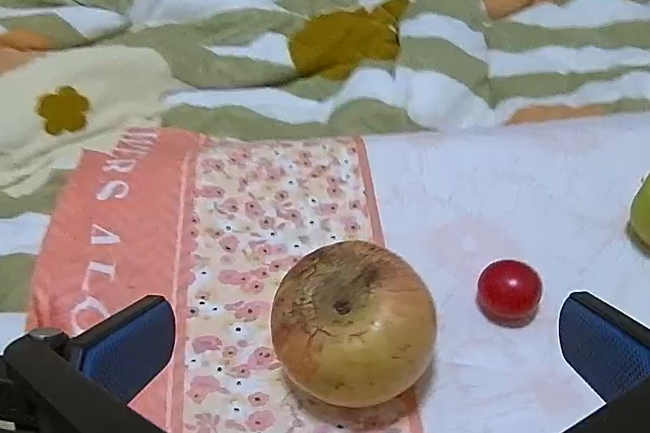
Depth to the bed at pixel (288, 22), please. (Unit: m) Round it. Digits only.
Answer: 0.85
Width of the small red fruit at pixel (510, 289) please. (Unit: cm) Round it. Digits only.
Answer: 3
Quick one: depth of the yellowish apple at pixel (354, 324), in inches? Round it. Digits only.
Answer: 9
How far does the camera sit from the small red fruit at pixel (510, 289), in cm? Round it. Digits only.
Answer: 29
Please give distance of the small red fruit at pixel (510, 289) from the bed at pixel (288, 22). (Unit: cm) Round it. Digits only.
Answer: 64
